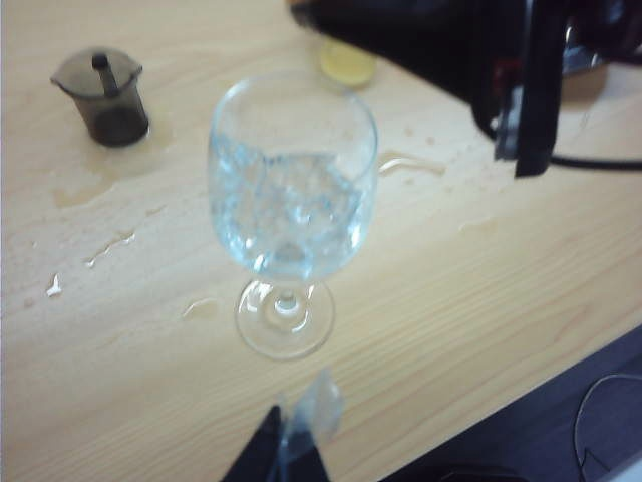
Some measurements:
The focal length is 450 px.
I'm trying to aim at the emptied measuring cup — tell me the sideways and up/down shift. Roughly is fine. Left by 7 inches and up by 1 inch
